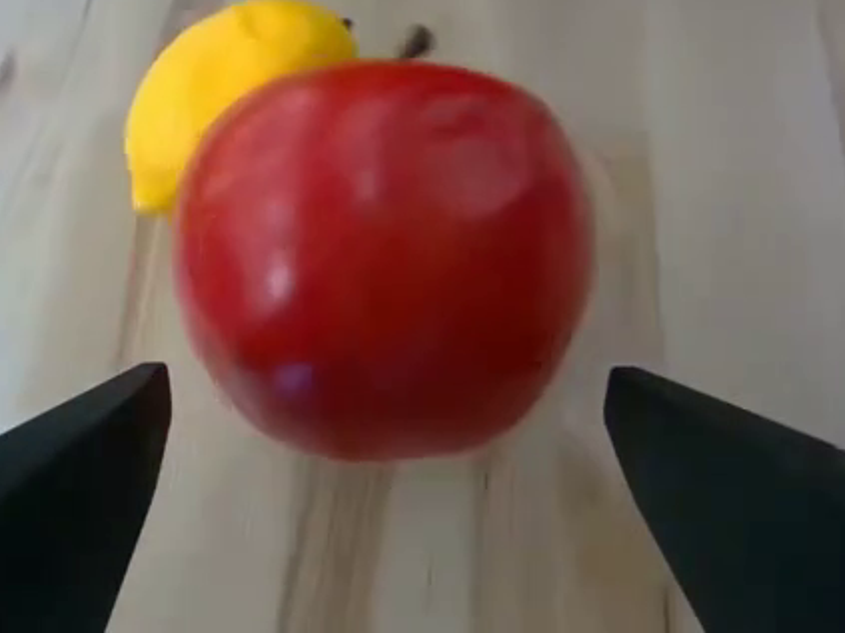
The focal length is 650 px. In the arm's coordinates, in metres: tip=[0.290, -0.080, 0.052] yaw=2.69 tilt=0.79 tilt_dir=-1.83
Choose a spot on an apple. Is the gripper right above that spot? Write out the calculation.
Apple: pixel (378, 254)
Going straight down, the gripper lands at: (392, 393)
Offset right in the picture ≈ 0.002 m
Offset up in the picture ≈ 0.009 m
Picture right, in the arm's axes = (cos(yaw), sin(yaw)) = (cos(2.69), sin(2.69)) = (-0.900, 0.436)
Picture up, in the arm's axes = (-sin(yaw), cos(yaw)) = (-0.436, -0.900)
Move = offset right × picture right + offset up × picture up = 0.002 × (-0.900, 0.436) + 0.009 × (-0.436, -0.900) = (-0.006, -0.007) m
Target = tip + move = (0.290, -0.080) + (-0.006, -0.007) = (0.284, -0.087) m
Distance to move = √((-0.006)² + (-0.007)²) = 0.009 m
Lined up (within 0.02 m)? 0.009 < 0.02, so yes
